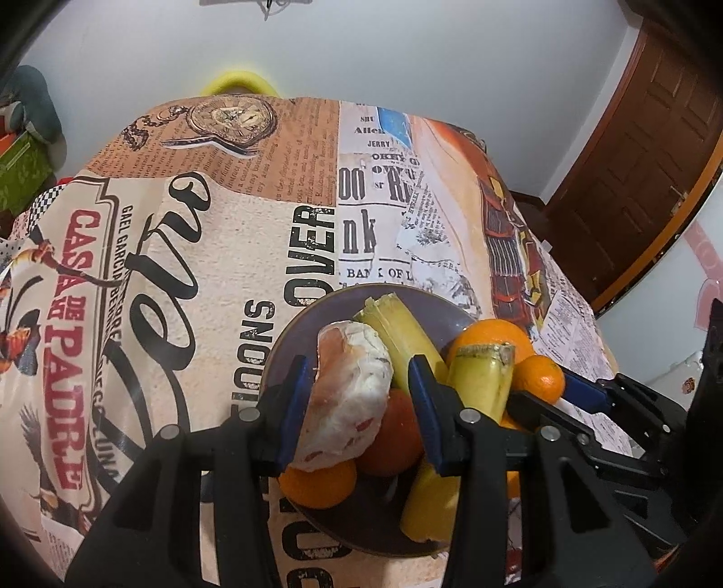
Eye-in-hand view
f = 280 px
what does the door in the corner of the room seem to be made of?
it looks like it's made of brown wood.
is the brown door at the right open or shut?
the brown door looks shut.
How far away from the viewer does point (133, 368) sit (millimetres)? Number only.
129
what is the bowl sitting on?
a cloth with printed words and pictures
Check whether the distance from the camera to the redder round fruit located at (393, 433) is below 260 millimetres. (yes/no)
Yes.
